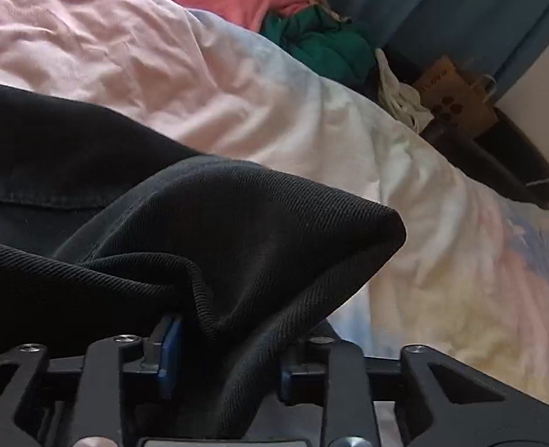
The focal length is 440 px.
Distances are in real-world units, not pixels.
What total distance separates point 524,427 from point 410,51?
1.825 m

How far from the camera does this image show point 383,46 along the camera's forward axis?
1606mm

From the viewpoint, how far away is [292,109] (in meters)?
0.465

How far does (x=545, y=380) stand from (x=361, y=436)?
1.940 feet

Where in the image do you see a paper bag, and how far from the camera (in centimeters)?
(456, 95), 152.9 centimeters

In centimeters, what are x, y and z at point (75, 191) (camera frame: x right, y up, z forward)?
(-11.5, 1.8, 23.6)

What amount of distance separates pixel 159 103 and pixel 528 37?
197.2 centimetres

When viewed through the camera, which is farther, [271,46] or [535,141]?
[535,141]

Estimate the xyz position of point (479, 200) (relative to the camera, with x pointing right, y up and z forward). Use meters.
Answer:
(0.374, 0.041, 0.736)

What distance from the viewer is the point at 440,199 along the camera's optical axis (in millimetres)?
609

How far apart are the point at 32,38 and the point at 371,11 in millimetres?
1490

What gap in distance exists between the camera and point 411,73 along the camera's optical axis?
65.22 inches

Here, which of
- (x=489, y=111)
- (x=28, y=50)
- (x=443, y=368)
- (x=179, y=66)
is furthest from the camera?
(x=489, y=111)

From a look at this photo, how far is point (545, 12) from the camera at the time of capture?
155.7 cm

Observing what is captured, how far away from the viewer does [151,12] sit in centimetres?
41.4

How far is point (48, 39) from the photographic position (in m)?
0.317

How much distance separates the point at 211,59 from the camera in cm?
43.8

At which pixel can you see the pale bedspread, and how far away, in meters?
(162,66), 0.380 meters
